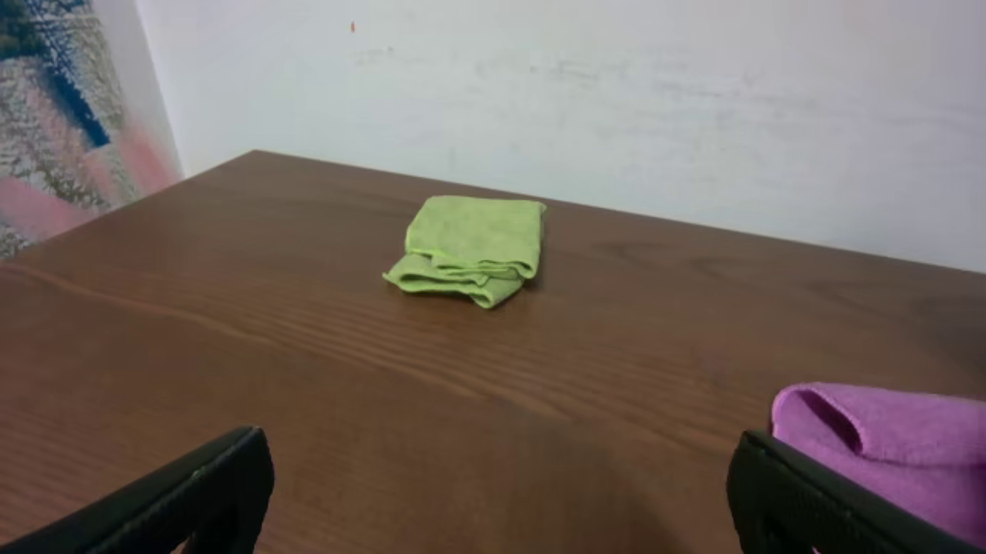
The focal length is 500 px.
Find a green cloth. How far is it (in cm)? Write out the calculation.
Pixel: (473, 236)
Edges: (406, 243), (538, 257)
Span in pixels = sqrt((538 - 406)^2 + (257 - 243)^2) = 133 px
True span: about 11.6 cm
Distance from the camera = focal length * true span / span in pixels = 500 * 11.6 / 133 = 43.6 cm
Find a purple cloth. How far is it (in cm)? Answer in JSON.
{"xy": [898, 439], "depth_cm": 30.5}
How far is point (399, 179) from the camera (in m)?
0.66
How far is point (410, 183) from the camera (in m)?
0.65
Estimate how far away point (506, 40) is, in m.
0.58
